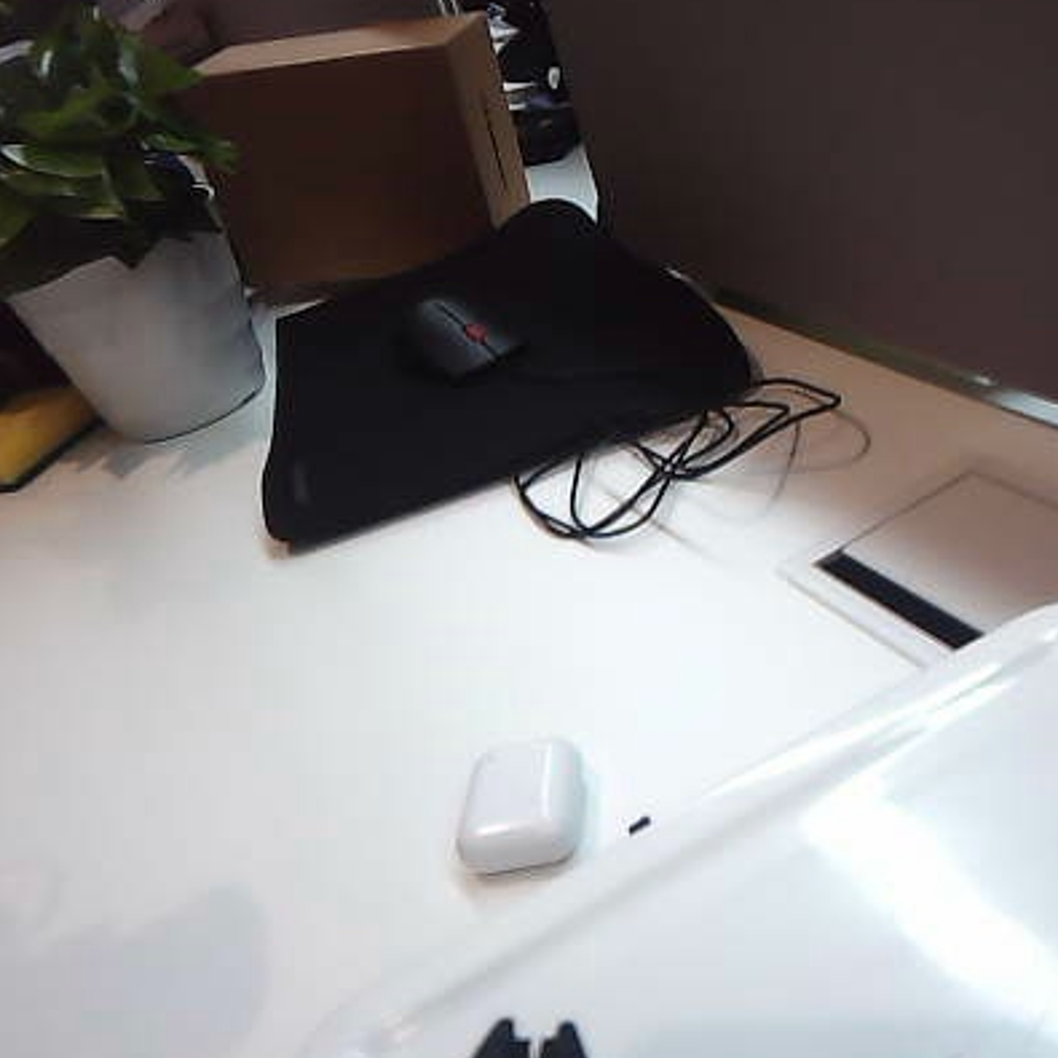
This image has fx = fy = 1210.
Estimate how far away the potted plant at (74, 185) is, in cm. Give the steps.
True size ≈ 18.1 cm
Endpoints: (2, 297), (162, 52)
Size in pixels = sqrt((162 - 2)^2 + (297 - 52)^2) = 293 px
Distance from the camera = focal length * true size / size in pixels = 1210 * 18.1 / 293 = 74.7 cm
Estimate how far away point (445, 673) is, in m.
0.538
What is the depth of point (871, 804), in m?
0.203
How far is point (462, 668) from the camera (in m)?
0.539
